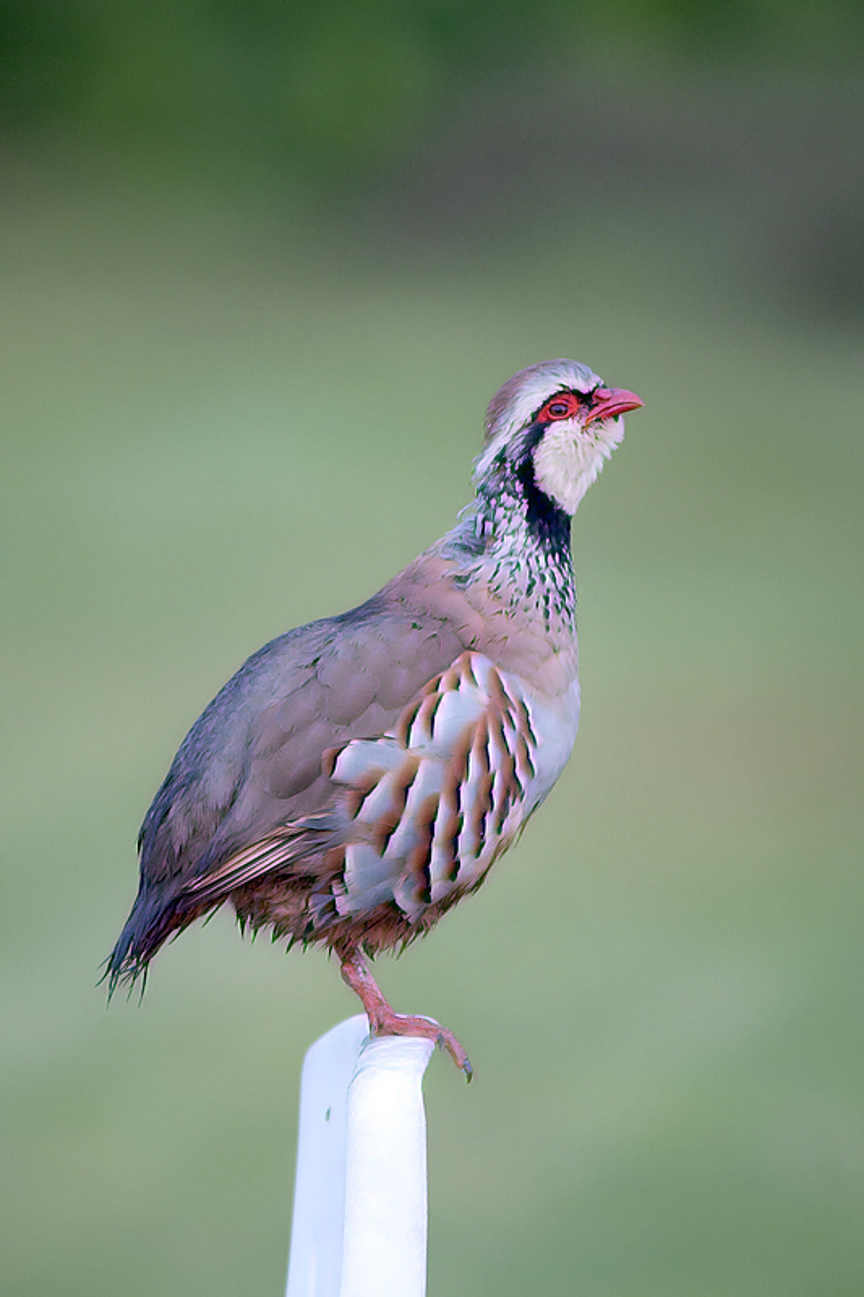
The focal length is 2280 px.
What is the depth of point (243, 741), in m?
0.94
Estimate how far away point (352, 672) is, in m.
0.94
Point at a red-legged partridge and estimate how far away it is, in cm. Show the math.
Location: (394, 720)
Opposite edges: (112, 988), (633, 394)
Size in pixels = √((633 - 112)² + (988 - 394)²) = 790 px
Real size ≈ 33.0 cm
Distance from the camera = focal length · real size / size in pixels = 2280 · 33.0 / 790 = 95.2 cm
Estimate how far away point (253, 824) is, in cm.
92.8
